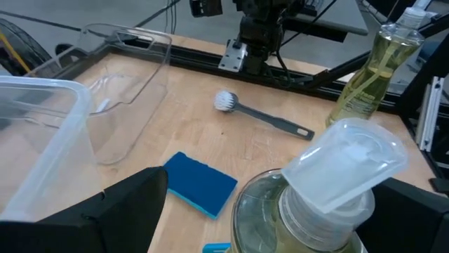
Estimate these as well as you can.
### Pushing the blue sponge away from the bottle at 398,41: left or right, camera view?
left

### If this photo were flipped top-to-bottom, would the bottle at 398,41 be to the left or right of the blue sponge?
right

